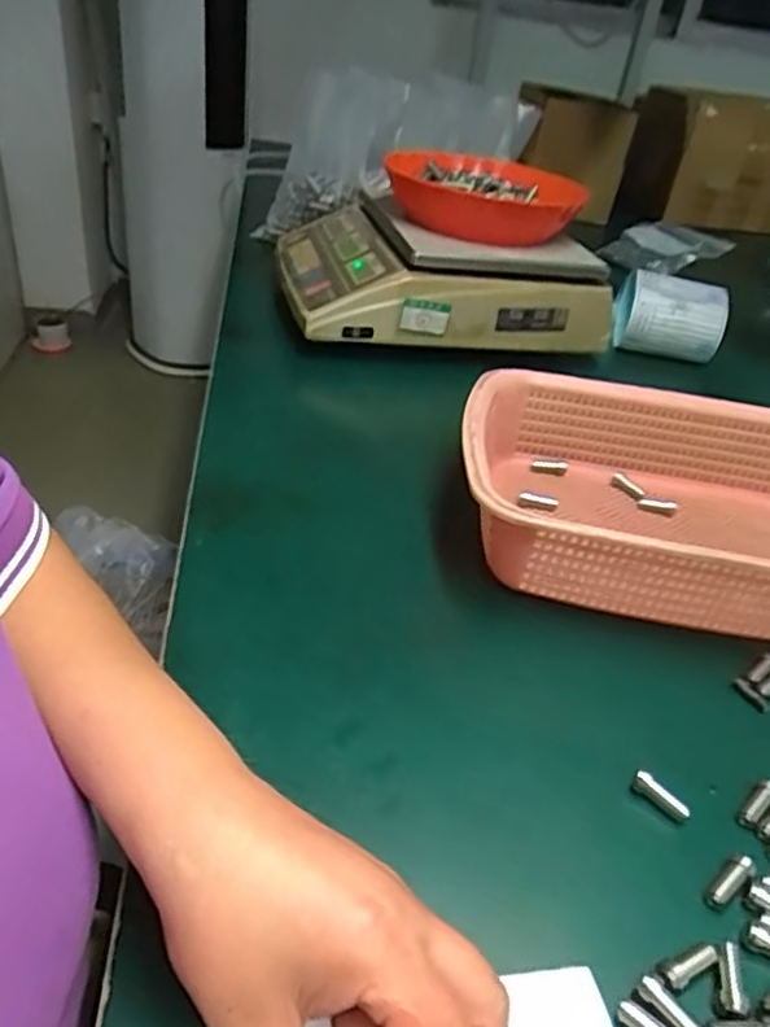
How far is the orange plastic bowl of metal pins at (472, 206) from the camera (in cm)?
80.3
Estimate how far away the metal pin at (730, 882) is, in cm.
31.5
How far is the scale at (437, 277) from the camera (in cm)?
84.6
